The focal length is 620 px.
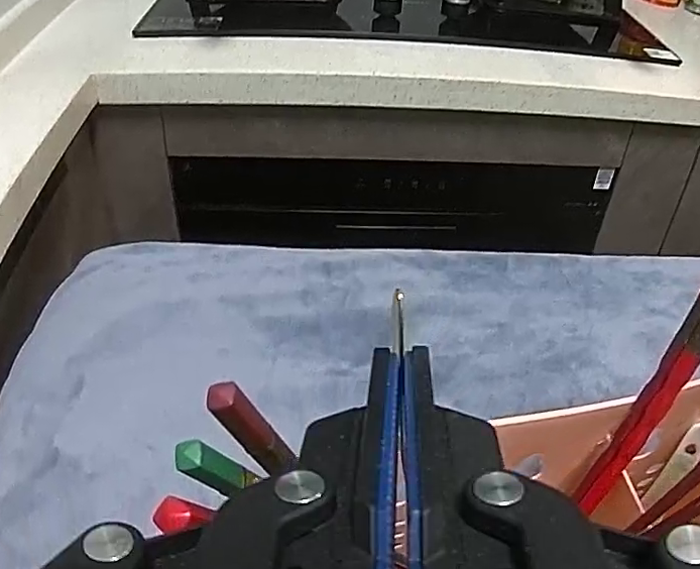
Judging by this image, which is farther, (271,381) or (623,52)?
(623,52)

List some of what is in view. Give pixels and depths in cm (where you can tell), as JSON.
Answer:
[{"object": "thin metal utensil", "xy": [395, 321]}, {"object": "white utensil handle", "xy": [678, 455], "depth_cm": 25.7}, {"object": "pink perforated utensil basket", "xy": [613, 435], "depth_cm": 23.5}, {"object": "blue-grey cloth", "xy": [197, 355], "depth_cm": 43.1}]

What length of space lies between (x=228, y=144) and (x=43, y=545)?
52.3 centimetres

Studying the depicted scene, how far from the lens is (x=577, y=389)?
0.41 m

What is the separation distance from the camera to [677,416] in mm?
244

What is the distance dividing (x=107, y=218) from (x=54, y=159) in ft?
0.68

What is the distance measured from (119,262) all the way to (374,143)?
35.1 cm

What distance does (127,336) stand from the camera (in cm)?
44.4

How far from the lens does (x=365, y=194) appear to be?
0.78 m

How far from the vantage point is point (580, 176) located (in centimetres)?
77.3

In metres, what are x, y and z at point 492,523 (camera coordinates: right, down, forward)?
(0.018, 0.032, 0.076)

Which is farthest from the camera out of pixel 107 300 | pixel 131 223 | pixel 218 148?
pixel 131 223

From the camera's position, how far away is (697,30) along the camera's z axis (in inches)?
35.43

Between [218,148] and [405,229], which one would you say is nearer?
[218,148]

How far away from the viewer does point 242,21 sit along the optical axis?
747 mm

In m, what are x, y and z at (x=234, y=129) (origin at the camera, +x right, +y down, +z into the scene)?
(-0.138, -0.180, 0.708)

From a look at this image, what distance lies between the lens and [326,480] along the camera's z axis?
0.09 meters

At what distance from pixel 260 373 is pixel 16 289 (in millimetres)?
248
